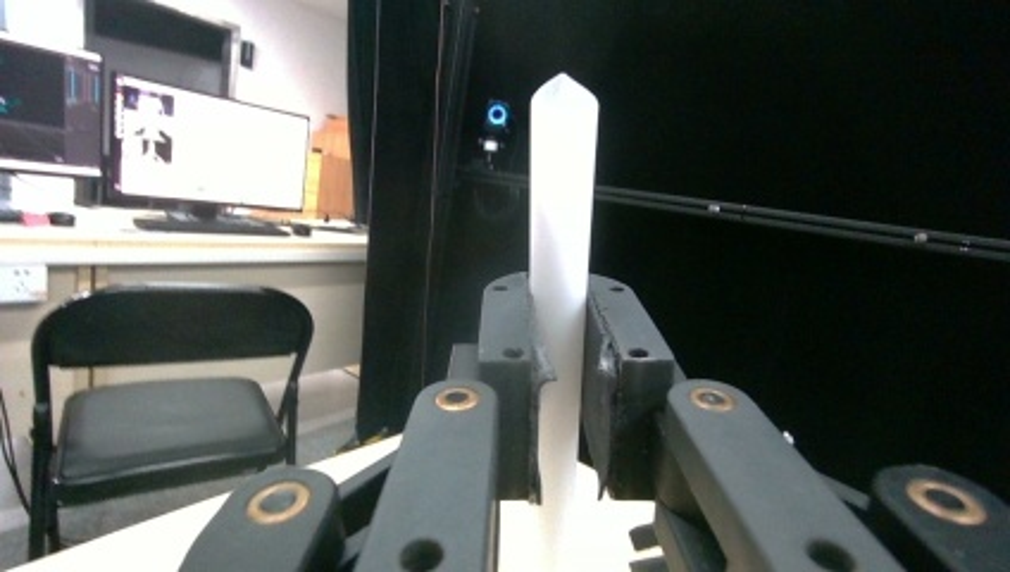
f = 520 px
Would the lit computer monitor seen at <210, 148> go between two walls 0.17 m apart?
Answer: No
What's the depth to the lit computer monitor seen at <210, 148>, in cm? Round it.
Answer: Looks like 171 cm.
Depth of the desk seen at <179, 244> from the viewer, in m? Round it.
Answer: Around 1.44 m.
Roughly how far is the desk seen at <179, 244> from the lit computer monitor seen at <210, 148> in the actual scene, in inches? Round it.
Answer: 17 in
